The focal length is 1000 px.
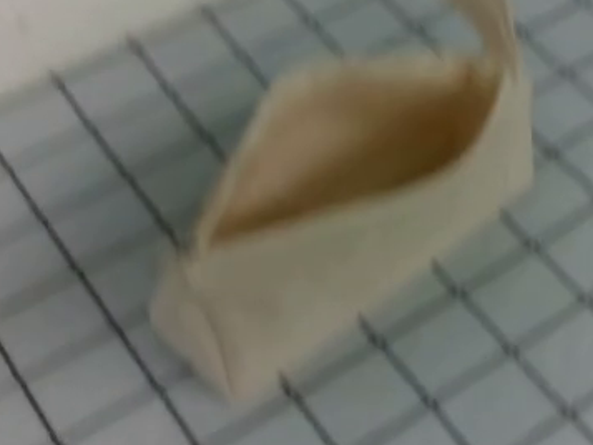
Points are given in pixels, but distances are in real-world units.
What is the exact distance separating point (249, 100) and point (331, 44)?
6.2 centimetres

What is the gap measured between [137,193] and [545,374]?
0.776ft

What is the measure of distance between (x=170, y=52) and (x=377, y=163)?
172 millimetres

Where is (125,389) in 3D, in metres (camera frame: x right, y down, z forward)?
(-0.081, 0.080, 0.486)

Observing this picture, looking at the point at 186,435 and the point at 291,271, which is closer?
the point at 291,271

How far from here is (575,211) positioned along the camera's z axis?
20.74 inches

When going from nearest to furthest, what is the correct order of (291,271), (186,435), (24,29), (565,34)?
1. (291,271)
2. (186,435)
3. (24,29)
4. (565,34)

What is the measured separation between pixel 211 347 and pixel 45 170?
17.7 centimetres

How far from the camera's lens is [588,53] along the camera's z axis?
58.7 cm

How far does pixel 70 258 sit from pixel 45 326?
4.1cm

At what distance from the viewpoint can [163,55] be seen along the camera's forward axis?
0.603 metres

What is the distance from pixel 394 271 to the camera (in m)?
0.486

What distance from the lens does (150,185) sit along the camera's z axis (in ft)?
1.813

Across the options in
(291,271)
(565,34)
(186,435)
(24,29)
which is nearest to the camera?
(291,271)

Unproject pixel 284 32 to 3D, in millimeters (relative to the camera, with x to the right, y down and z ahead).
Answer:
(-7, -115, 607)

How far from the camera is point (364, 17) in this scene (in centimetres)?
61.0

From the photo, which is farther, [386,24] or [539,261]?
[386,24]

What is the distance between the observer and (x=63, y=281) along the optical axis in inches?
20.53

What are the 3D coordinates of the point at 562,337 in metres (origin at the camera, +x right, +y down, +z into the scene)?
(0.131, 0.057, 0.490)

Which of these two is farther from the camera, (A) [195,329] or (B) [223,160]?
(B) [223,160]

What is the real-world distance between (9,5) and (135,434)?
22.6 cm

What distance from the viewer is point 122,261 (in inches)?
20.77

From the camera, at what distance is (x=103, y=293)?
0.517 meters
